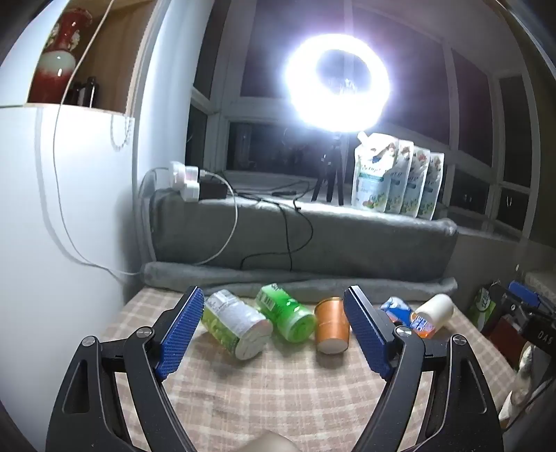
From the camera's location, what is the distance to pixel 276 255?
1.534 feet

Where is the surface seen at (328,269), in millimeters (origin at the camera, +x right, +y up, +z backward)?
(125, -87, -478)

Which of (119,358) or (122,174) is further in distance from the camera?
(122,174)

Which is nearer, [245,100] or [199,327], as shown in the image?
[199,327]

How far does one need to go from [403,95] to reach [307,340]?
1463 mm

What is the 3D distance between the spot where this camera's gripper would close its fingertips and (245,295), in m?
0.332

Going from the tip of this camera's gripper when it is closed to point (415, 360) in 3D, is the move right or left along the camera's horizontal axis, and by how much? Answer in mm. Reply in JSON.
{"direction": "right", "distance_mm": 51}

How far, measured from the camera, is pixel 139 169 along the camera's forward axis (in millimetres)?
428

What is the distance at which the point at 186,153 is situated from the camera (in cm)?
88.3

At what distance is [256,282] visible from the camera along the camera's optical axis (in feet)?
1.497

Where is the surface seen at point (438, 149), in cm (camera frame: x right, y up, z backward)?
(111.6, 55.7, -105.9)

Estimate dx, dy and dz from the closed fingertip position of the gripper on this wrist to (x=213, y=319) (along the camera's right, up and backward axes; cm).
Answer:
(-9.0, -9.6, -16.2)

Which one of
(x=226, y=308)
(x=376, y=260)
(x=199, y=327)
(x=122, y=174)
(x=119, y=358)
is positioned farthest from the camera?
(x=376, y=260)

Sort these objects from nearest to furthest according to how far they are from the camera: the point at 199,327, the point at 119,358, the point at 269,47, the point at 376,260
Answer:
the point at 119,358 → the point at 199,327 → the point at 376,260 → the point at 269,47

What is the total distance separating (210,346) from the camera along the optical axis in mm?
303

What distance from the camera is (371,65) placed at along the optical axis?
0.401 meters

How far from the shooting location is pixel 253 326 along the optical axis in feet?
0.894

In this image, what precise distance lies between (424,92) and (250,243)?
1.541 m

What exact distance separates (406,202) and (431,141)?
0.960 metres

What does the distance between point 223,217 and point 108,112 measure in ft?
1.127

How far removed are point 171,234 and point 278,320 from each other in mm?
306

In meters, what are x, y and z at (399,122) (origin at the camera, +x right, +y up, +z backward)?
(0.787, 0.678, -1.045)

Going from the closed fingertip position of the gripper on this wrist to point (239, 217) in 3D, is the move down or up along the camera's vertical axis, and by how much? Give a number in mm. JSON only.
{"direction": "up", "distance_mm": 63}

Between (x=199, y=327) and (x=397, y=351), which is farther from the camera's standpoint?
(x=199, y=327)

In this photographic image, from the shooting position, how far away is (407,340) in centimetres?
6.5

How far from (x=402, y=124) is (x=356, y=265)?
1.129 metres

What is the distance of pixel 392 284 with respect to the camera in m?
0.448
